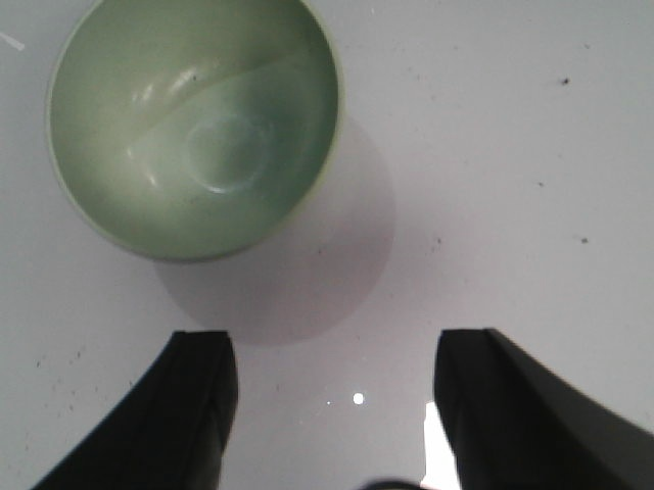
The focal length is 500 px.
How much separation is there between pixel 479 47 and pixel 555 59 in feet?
0.13

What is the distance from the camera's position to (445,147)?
0.27 meters

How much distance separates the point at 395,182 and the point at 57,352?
0.669ft

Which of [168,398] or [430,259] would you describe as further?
[430,259]

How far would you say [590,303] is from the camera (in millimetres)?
248

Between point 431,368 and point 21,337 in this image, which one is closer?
point 431,368

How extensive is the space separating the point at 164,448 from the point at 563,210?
0.23 metres

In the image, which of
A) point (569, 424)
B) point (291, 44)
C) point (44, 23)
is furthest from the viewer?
point (44, 23)

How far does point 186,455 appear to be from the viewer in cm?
7.8

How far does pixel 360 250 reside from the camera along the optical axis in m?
0.26

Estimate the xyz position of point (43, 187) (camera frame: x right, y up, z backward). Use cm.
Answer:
(-15.9, 2.6, -28.8)

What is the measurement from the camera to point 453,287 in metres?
0.26

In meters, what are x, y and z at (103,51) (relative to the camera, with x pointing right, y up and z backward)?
(-0.109, 0.090, -0.252)

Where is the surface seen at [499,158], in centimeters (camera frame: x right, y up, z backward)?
(9.1, 3.9, -26.2)

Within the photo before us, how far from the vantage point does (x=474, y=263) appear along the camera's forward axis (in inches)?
10.11

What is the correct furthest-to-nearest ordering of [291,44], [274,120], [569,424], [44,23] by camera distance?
[44,23], [274,120], [291,44], [569,424]

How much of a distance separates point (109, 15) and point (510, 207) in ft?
0.72

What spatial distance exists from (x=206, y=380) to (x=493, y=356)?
0.06 meters

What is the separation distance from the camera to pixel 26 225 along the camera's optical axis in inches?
11.26

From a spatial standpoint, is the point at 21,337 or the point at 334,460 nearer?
the point at 334,460

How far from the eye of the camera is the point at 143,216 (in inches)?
9.87

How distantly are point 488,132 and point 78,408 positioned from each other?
26.2 cm

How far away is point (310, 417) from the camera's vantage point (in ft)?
0.84
